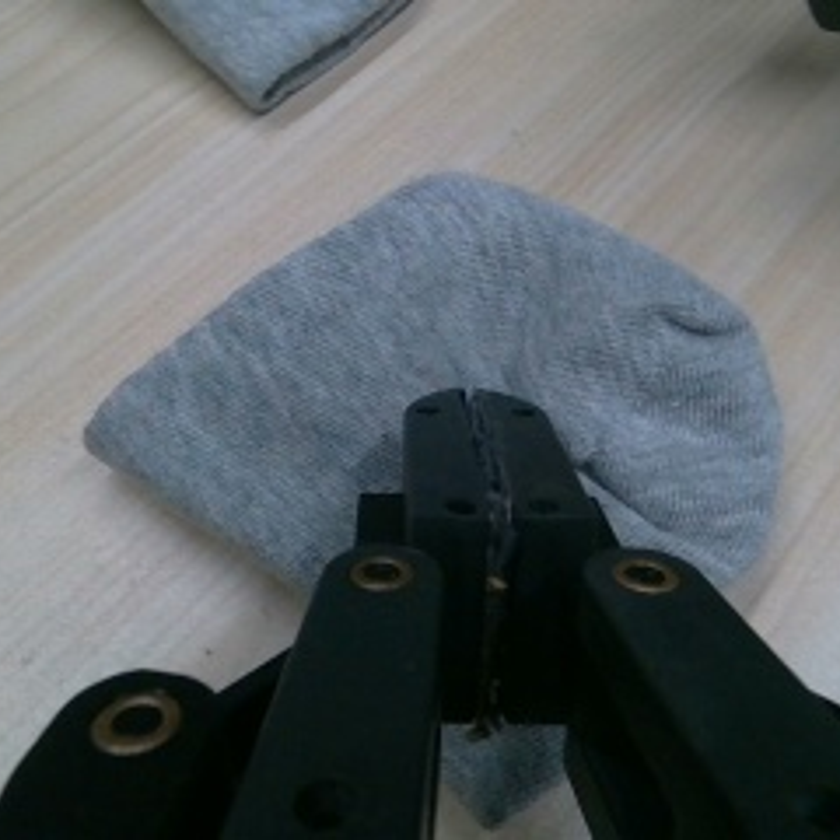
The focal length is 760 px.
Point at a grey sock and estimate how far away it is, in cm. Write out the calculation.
Pixel: (470, 288)
Edge pixels: (119, 387), (763, 376)
Span in pixels = sqrt((763 - 119)^2 + (387 - 376)^2) = 644 px
Real span ≈ 8.4 cm
Distance from the camera = focal length * real span / span in pixels = 760 * 8.4 / 644 = 9.9 cm
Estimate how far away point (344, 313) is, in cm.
10.2
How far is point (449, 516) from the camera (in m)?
0.07
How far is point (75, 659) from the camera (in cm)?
10.6
